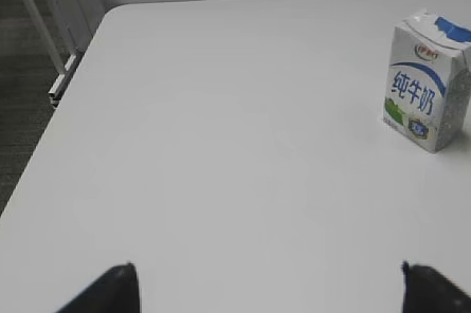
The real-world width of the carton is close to 67 millimetres.
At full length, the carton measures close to 107 millimetres.
